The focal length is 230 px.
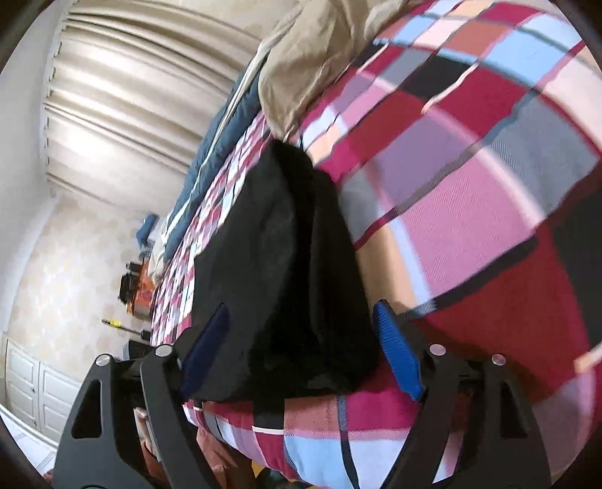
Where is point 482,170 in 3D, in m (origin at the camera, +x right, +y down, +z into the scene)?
(0.099, -0.040, 0.094)

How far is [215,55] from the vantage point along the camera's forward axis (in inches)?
42.60

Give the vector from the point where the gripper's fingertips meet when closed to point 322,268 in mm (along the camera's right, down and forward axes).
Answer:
(11, -22, 0)

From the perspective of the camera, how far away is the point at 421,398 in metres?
0.057

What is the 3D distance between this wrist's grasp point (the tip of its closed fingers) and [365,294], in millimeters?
38

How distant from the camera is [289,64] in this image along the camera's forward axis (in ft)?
1.032

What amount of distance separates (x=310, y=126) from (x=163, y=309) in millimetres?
1145

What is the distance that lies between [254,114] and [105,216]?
247.5cm

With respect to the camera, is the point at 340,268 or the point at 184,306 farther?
the point at 184,306

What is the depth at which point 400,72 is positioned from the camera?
7.03 inches

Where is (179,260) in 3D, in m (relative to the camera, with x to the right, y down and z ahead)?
(-0.580, 0.082, 0.993)

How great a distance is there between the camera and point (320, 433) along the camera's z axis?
0.397ft

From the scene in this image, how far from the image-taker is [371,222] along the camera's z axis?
0.495ft

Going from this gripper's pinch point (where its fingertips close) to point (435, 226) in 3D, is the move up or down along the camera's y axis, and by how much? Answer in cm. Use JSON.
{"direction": "up", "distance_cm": 4.6}

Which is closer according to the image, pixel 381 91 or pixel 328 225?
pixel 328 225

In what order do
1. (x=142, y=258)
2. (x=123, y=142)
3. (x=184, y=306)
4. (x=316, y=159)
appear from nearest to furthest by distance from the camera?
(x=316, y=159)
(x=184, y=306)
(x=123, y=142)
(x=142, y=258)

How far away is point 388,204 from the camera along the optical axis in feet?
0.472

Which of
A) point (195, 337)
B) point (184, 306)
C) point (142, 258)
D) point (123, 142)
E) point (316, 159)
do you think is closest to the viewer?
point (195, 337)

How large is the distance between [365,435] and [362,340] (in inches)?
2.46

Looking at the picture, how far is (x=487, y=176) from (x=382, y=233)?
2.96 inches

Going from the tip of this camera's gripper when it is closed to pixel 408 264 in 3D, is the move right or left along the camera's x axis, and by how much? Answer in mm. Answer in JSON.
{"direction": "right", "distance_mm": 58}

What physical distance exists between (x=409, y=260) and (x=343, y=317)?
0.048 meters

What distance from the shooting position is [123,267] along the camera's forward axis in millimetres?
1996

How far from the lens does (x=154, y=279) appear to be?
1.533 metres

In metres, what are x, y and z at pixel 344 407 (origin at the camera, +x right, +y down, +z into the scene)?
(0.027, 0.104, 0.117)

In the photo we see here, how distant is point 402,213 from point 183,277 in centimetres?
81.3
